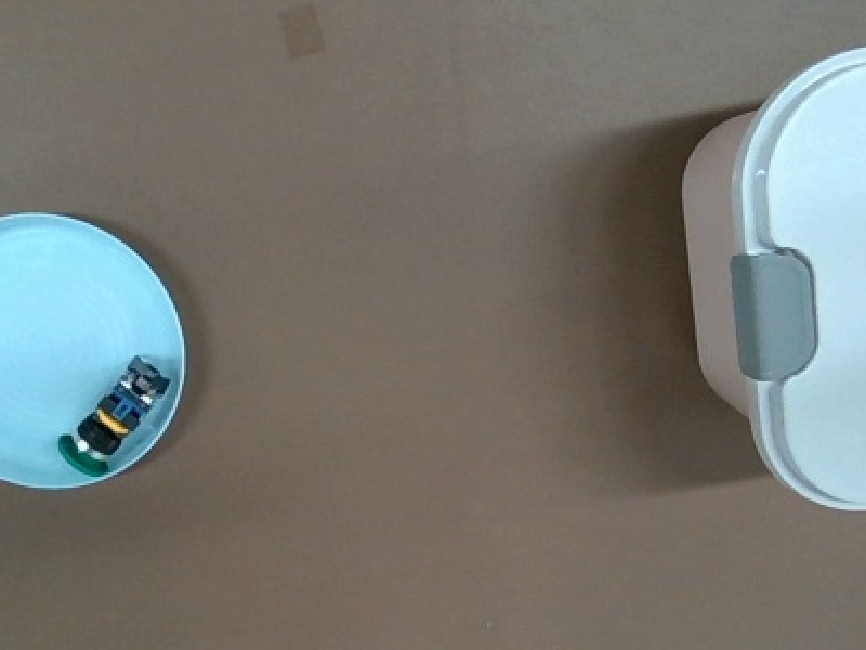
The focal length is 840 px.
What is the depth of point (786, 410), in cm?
42.7
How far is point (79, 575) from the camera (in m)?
0.60
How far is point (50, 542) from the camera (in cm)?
59.8
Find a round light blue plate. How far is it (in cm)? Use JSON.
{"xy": [27, 317], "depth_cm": 56.4}
